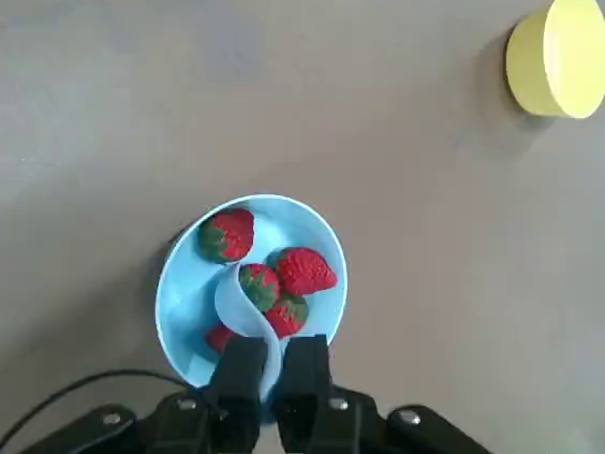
the yellow bowl located at (x=560, y=52) depth value - 17.0 in.
farther one between the blue bowl located at (x=182, y=286) and the spot at (x=581, y=204) - The spot at (x=581, y=204).
the spot at (x=253, y=244) z distance from camera - 10.8 in.
the spot at (x=304, y=305) camera distance - 10.6 in.
the spot at (x=280, y=166) depth from viewpoint - 11.4 in.
the spot at (x=474, y=40) camera depth - 15.1 in.
depth to the spot at (x=460, y=249) - 15.5 in.
camera depth of the spot at (x=352, y=90) - 12.5 in.
